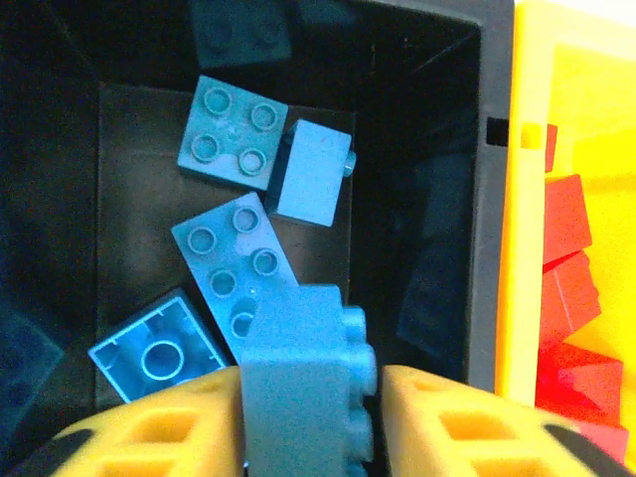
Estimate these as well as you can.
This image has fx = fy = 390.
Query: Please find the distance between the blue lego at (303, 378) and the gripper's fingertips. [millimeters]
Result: 29 millimeters
